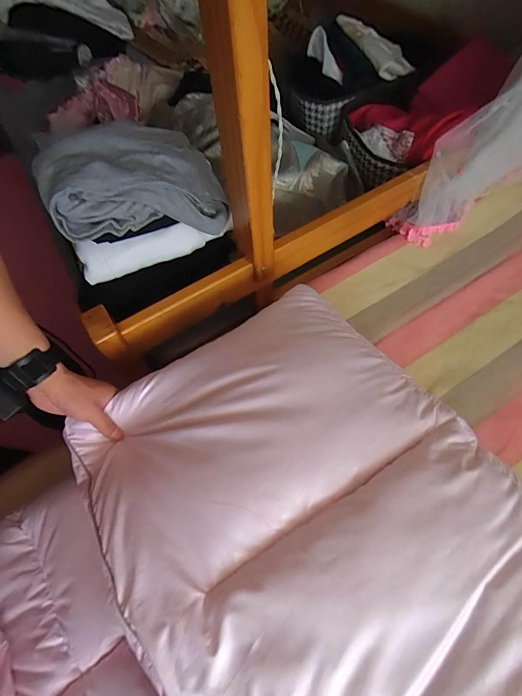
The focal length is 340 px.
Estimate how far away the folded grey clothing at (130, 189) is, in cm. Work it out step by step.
Endpoints: (36, 186), (217, 178)
Physical span ≈ 31.7 cm
Span in the image = √((217 − 36)² + (186 − 178)²) = 181 px
Depth = focal length × physical span ÷ span in the image = 340 × 31.7 ÷ 181 = 59.5 cm
